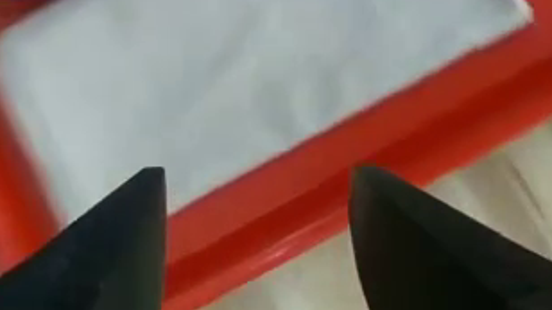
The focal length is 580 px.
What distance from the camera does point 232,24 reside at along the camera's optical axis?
278 millimetres

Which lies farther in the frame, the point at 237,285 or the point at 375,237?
the point at 237,285

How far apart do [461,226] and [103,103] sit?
0.229 m

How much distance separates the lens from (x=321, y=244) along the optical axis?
11.18 inches

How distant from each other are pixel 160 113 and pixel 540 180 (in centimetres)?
17.5

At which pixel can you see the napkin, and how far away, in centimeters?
(242, 51), 27.8 centimeters

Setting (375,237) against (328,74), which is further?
(328,74)

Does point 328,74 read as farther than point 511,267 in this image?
Yes

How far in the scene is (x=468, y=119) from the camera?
0.275 meters

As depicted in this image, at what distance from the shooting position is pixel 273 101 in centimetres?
27.6

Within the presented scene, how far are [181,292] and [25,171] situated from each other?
10.5cm

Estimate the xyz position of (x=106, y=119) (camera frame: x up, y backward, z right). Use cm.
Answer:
(1.8, -27.9, -8.4)

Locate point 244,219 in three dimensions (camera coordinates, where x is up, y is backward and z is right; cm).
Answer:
(-3.0, -28.4, -1.6)

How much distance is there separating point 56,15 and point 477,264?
0.259 meters

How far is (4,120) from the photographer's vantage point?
29.3cm

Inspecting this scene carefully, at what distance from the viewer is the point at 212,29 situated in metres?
0.279

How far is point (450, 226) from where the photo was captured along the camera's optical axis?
0.082 m

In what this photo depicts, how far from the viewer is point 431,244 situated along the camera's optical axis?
0.078 metres
